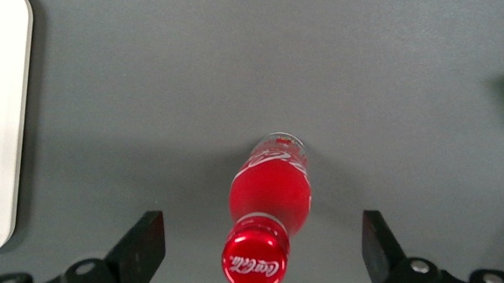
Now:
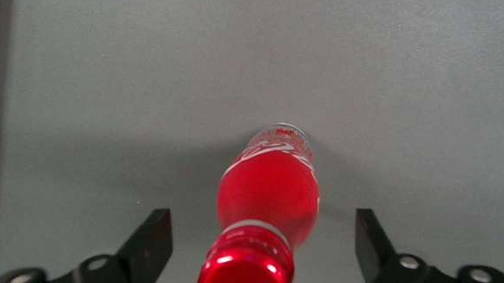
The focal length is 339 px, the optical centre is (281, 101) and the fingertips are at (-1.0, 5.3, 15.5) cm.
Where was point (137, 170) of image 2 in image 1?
[154, 174]
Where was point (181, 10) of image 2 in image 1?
[192, 36]
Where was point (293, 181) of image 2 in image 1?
[290, 183]
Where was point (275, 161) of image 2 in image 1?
[276, 168]
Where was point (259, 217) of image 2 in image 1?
[264, 210]
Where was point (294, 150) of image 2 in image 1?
[291, 158]
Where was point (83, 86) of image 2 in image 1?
[108, 101]
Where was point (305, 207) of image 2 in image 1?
[299, 203]
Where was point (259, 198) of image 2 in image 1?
[263, 197]
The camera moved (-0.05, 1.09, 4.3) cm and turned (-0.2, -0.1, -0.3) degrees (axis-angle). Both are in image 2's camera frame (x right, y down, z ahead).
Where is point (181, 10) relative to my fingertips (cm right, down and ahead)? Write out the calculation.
Same point in image 1: (192, 36)
Lens distortion: small
With the camera's turn undone = (192, 36) rotated by (0.2, 0.1, 0.3) degrees = (193, 34)
Parallax in y = 34 - 10 = 24 px
Pixels from centre = 34 - 101 = -67 px
Depth = (focal length * move down - pixels from centre * move ahead) / parallax = (339 * 1.09 - (-67) * 4.3) / 24 = (369.51 - (-288.1)) / 24 = 657.61 / 24 = 27.4 cm
Right of the camera = (x - centre x) * depth / focal length = (181 - 281) * 27.4 / 339 = -8.1 cm
Down from the camera = (y - centre y) * depth / focal length = (10 - 101) * 27.4 / 339 = -7.4 cm
From the fingertips = (right, down, depth) - fingertips = (-8.1, -7.4, 27.4) - (-1.0, 5.3, 15.5) = (-7.1, -12.7, 11.9) cm
Between the fingers? no
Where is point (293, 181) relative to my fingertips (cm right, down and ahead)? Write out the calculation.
Same point in image 1: (290, 183)
Lens distortion: small
With the camera's turn undone = (290, 183) rotated by (0.2, 0.1, 0.3) degrees = (290, 182)
Parallax in x = 290 - 293 = -3 px, too small to triangulate
Depth ~ 15.7 cm
Right of the camera = (x - centre x) * depth / focal length = (293 - 281) * 15.7 / 339 = 0.6 cm
Down from the camera = (y - centre y) * depth / focal length = (181 - 101) * 15.7 / 339 = 3.7 cm
From the fingertips = (right, down, depth) - fingertips = (0.6, 3.7, 15.7) - (-1.0, 5.3, 15.5) = (1.6, -1.6, 0.2) cm
Between the fingers? maybe
